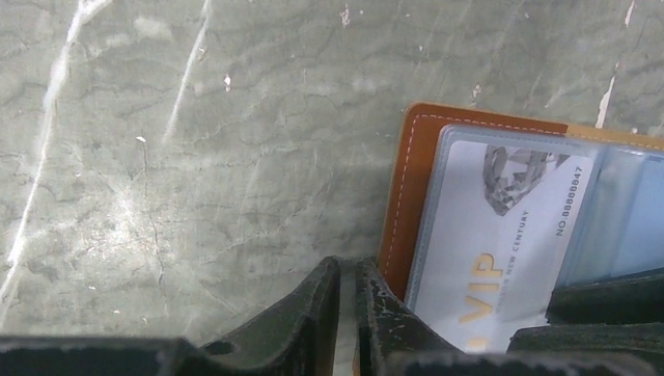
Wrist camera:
Query: What's the camera's distance to the point at (14, 182)?
1: 5.2 inches
2: 8.6 inches
3: 23.8 inches
4: 14.3 inches
Result: 1
Query: checking depth order, the point at (655, 183) or the point at (118, 25) nearer the camera?
1: the point at (118, 25)
2: the point at (655, 183)
Result: 1
Query: please estimate depth for the point at (351, 274)
1: 6.0 inches
2: 1.4 inches
3: 2.9 inches
Result: 1
Query: What's the camera's distance to the point at (28, 231)?
1: 18.6 inches
2: 10.0 inches
3: 5.4 inches
Result: 3
Query: What is the Euclidean distance between the point at (351, 274) and the point at (14, 182)?
1: 8.1 inches
2: 4.1 inches
Result: 2
Query: Depth of the point at (226, 129) from the viewer?
1: 17.8 inches
2: 9.8 inches
3: 32.5 inches
4: 5.3 inches
Result: 4
Query: The point at (15, 143) closer than 3 inches to the lens?
1: No
2: Yes
Result: 1
Query: what's the real distance the point at (118, 25) to the point at (226, 129)
1: 2.4 inches
2: 1.5 inches
Result: 2
